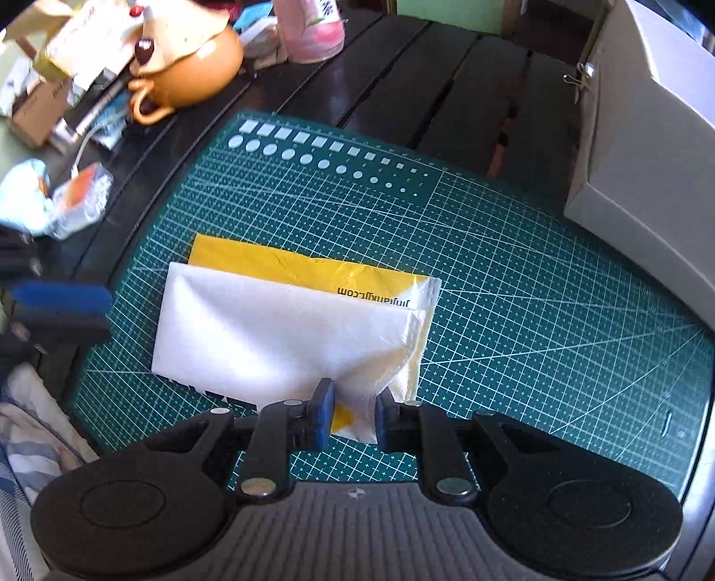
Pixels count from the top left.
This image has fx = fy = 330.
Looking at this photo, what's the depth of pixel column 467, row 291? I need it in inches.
7.1 in.
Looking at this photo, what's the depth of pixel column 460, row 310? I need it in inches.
7.1 in.
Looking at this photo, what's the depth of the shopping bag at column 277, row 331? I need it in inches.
5.8 in.
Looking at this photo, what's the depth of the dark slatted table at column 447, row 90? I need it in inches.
9.3 in.
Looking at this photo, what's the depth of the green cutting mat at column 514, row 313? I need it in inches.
6.9 in.
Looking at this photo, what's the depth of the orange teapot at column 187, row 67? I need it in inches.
8.2 in.
